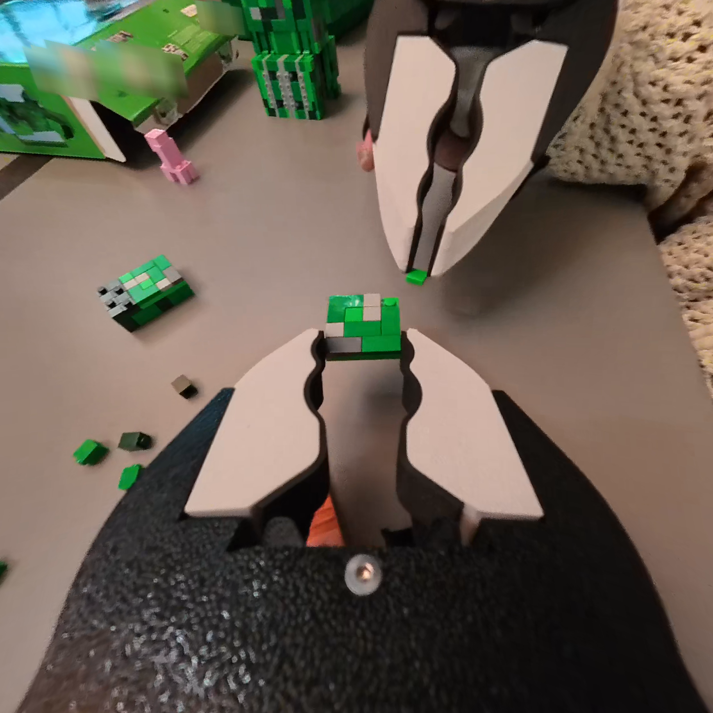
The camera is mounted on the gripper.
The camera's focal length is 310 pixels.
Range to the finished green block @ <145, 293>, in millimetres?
roughly 205 millimetres
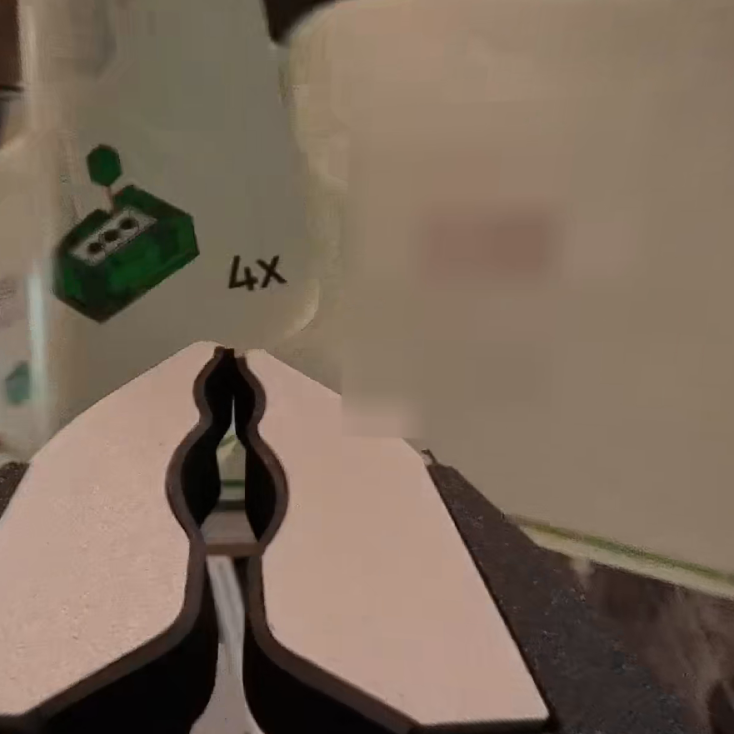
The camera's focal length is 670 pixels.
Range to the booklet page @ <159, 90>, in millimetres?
roughly 180 millimetres
